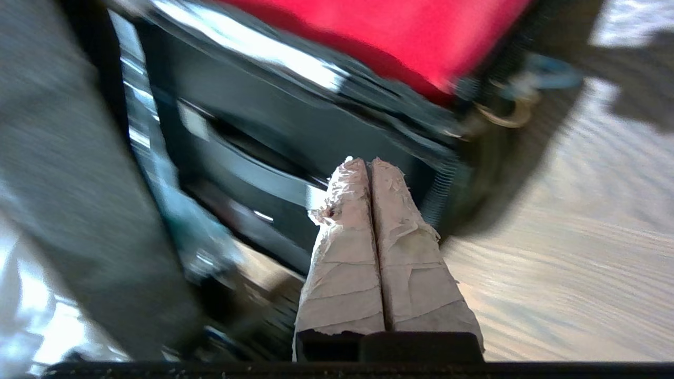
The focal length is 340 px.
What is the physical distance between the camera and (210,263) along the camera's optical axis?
2.821 ft

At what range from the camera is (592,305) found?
32.1 cm

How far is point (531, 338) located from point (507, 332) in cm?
2.6

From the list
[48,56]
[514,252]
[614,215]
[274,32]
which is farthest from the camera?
[48,56]

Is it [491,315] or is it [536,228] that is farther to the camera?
[491,315]

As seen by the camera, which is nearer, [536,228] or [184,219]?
[536,228]

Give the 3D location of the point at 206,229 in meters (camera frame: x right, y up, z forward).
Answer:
(-0.310, -0.088, 0.798)

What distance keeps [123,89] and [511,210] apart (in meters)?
0.744

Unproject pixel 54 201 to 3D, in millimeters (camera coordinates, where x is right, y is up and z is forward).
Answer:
(-542, -18, 643)

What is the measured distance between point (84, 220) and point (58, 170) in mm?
111

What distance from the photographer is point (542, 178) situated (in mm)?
296

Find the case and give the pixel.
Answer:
(294,126)

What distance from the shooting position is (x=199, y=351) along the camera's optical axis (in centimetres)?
55.4

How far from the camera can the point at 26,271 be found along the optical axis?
630 mm

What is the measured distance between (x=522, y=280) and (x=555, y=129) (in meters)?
0.168

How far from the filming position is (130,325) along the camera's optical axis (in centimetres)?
80.3

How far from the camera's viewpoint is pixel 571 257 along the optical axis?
312mm

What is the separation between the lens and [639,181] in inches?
9.96
